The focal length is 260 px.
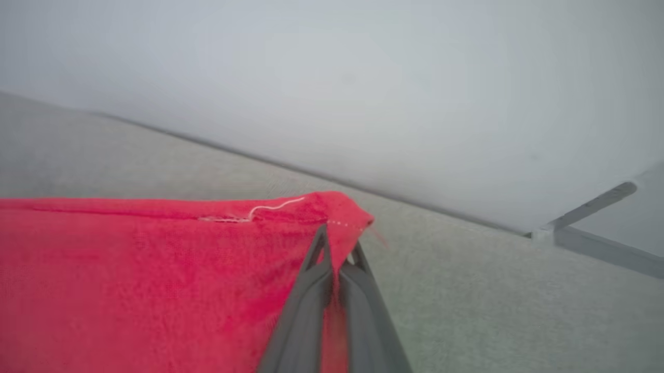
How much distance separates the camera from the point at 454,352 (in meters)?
0.178

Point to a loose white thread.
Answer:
[279, 206]

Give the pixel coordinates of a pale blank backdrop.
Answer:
(363, 77)

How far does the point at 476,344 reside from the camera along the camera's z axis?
0.179 m

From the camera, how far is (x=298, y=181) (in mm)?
279

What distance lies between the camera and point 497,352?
180 mm

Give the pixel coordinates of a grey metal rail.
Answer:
(591, 207)

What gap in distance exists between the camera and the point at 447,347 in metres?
0.178

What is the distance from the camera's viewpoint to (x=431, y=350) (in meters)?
0.179

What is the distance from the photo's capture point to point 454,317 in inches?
6.87
